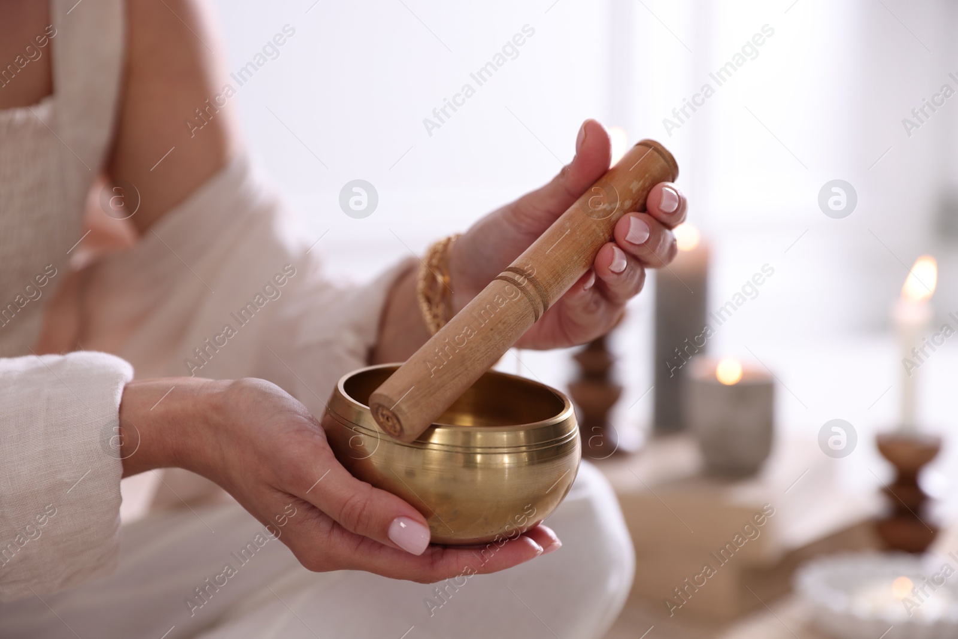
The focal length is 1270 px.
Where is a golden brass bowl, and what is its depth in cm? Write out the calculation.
Location: (464, 454)
Opposite edges: (327, 435), (578, 469)
Apparent size = √((578 − 327)² + (469 − 435)²) = 253 px
Actual size ≈ 10.8 cm
Depth = focal length × actual size ÷ apparent size = 1270 × 10.8 ÷ 253 = 54.2 cm
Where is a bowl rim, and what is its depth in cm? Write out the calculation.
Location: (449, 427)
Opposite edges: (327, 406), (574, 420)
Apparent size = √((574 − 327)² + (420 − 406)²) = 247 px
Actual size ≈ 10.6 cm
Depth = focal length × actual size ÷ apparent size = 1270 × 10.6 ÷ 247 = 54.5 cm
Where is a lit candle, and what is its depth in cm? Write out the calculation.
Location: (679, 323)
Opposite edges: (664, 430), (693, 225)
Apparent size = √((693 − 664)² + (430 − 225)²) = 207 px
Actual size ≈ 18.1 cm
Depth = focal length × actual size ÷ apparent size = 1270 × 18.1 ÷ 207 = 111.0 cm
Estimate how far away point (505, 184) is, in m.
1.499
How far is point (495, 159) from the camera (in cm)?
145.3
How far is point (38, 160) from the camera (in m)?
0.795
